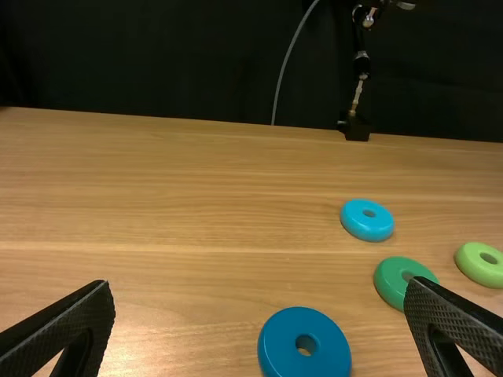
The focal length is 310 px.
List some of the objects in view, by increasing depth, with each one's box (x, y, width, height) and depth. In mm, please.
dark blue ring: [258, 307, 93, 70], 214 mm
green ring: [373, 257, 66, 55], 271 mm
lime green ring: [455, 242, 48, 46], 306 mm
light blue ring: [340, 199, 55, 43], 347 mm

